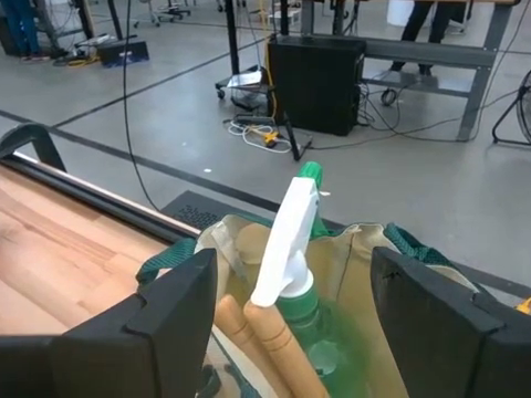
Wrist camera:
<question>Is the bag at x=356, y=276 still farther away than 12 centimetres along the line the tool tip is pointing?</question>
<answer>no</answer>
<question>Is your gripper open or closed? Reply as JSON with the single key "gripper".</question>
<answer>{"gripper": "open"}</answer>
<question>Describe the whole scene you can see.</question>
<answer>My two dark gripper fingers are spread over an open tan bag with green trim, which holds a green bottle with a white spray head and some wooden handles. A light wooden surface is on the left. Behind is a room with a grey floor, cables, a large black box, metal-framed tables and the legs of people standing in the background.</answer>
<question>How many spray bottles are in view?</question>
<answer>Just one</answer>
